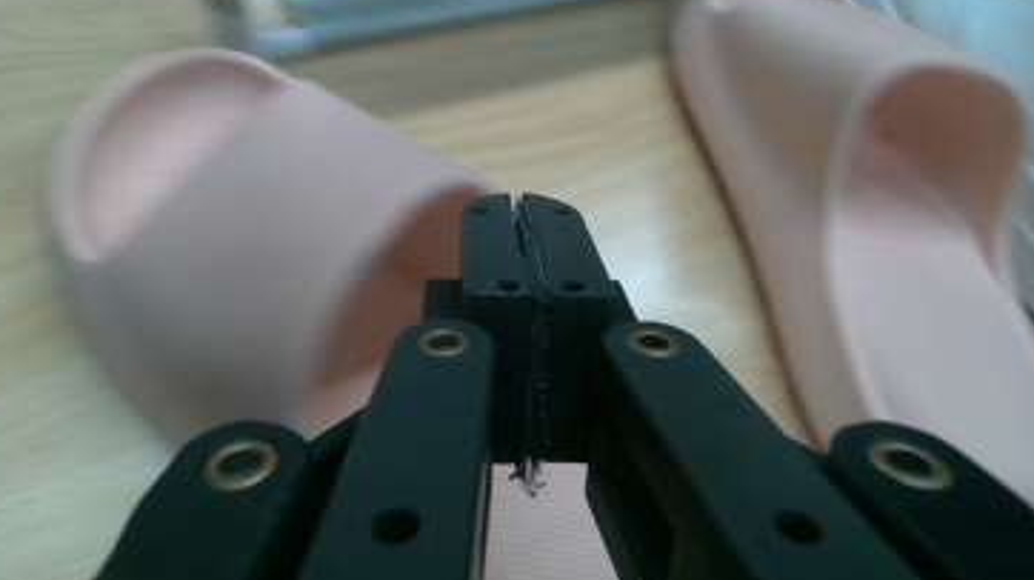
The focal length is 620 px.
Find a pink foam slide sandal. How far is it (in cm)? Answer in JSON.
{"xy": [912, 158], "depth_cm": 27.0}
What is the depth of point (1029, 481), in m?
0.192
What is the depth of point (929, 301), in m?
0.223
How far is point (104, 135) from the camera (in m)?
0.189
